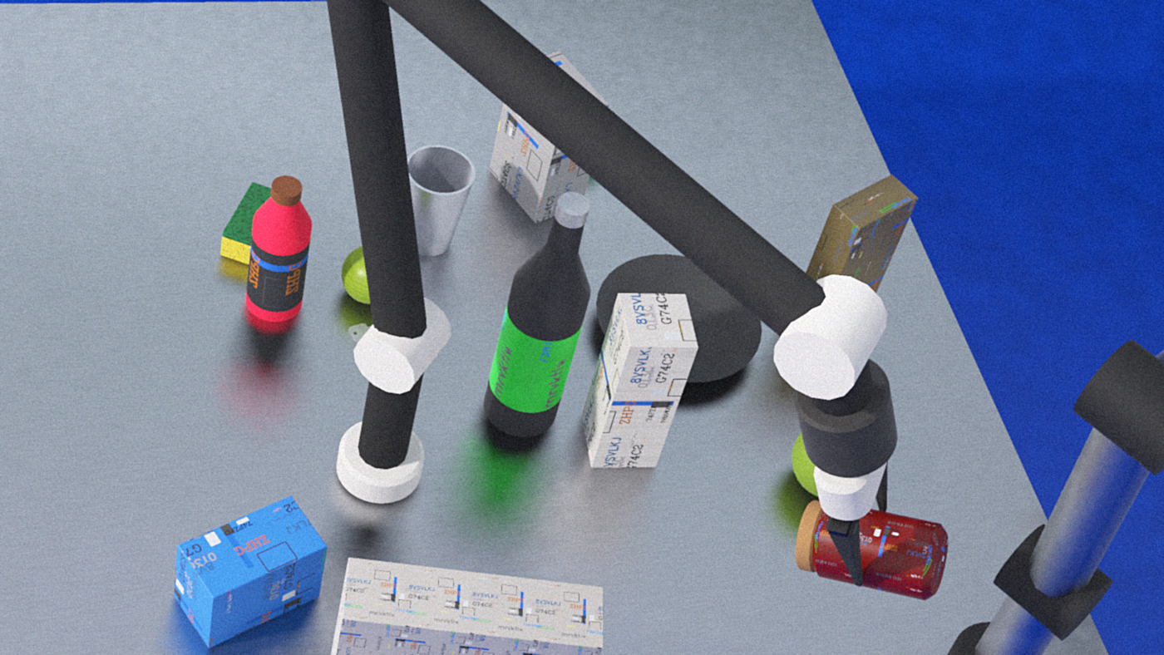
Find the distance between the bottle at (540, 327) and the camera.
The bottle at (540, 327) sits about 1.9 m away.

Between the bottle at (540, 327) and the box at (638, 379), how far is it?
approx 0.1 m

the depth at pixel (508, 271)?
2.2 m.

What's the camera depth reading for the jar at (884, 552)?
It's roughly 1.7 m from the lens.

What is the true 3D distance from pixel (848, 537) to the jar at (884, 552)?
Approximately 0.1 m.

Which has the larger distance to the camera, the box at (638, 379) or pixel (549, 44)?
pixel (549, 44)

